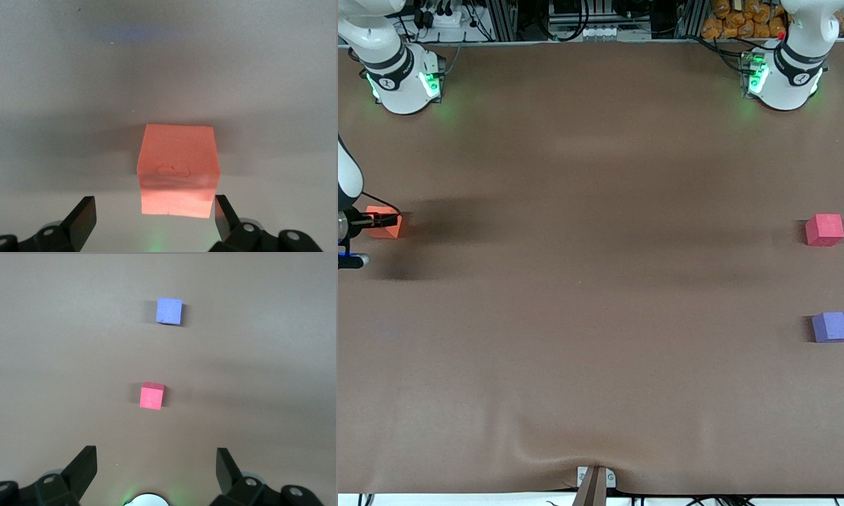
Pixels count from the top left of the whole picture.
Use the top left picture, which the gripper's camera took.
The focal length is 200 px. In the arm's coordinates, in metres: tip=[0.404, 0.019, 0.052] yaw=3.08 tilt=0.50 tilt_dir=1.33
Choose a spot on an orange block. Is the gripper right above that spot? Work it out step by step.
Orange block: at (178, 168)
Going straight down, the gripper lands at: (155, 200)
Gap right in the picture: about 0.017 m
Gap up in the picture: about 0.034 m
Picture right, in the arm's axes = (cos(yaw), sin(yaw)) = (cos(3.08), sin(3.08)) = (-0.998, 0.062)
Picture up, in the arm's axes = (-sin(yaw), cos(yaw)) = (-0.062, -0.998)
Move = gap right * picture right + gap up * picture up = 0.017 * (-0.998, 0.062) + 0.034 * (-0.062, -0.998) = (-0.019, -0.033) m
Target = tip + move = (0.404, 0.019) + (-0.019, -0.033) = (0.385, -0.014) m
Length of the move = sqrt((-0.019)^2 + (-0.033)^2) = 0.038 m
Lined up (within 0.02 m)? 0.038 >= 0.02, so no
